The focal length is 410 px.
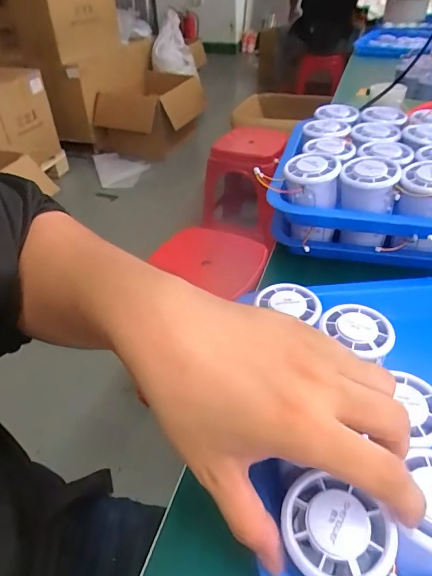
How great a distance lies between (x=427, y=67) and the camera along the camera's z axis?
0.925m

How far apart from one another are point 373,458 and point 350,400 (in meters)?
0.027

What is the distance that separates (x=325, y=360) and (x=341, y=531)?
0.283ft

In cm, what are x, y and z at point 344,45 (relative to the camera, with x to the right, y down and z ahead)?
(78.1, -147.3, 246.6)

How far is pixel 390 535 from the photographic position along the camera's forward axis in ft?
0.673

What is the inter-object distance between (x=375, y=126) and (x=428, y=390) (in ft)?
1.133

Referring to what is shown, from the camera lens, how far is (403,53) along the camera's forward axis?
50.15 inches

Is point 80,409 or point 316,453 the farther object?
point 80,409

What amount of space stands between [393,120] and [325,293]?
0.261m

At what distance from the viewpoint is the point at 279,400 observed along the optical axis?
0.188 meters

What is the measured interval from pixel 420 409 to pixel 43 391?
0.894 metres

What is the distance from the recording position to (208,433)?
0.194m

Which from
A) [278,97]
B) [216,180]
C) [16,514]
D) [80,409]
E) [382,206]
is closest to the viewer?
[16,514]

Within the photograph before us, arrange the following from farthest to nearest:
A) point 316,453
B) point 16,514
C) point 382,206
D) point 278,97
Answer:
1. point 278,97
2. point 382,206
3. point 16,514
4. point 316,453

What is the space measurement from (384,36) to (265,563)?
5.283ft

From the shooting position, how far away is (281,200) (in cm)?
41.8

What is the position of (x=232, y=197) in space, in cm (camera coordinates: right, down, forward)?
(8.3, -45.0, 201.6)

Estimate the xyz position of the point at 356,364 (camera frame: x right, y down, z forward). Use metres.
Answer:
(0.074, 0.041, 0.214)

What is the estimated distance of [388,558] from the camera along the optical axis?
20.0cm

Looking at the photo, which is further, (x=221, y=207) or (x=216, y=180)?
(x=221, y=207)

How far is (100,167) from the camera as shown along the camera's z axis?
2468mm

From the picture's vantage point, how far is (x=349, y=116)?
1.701ft

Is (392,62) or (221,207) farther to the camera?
(221,207)
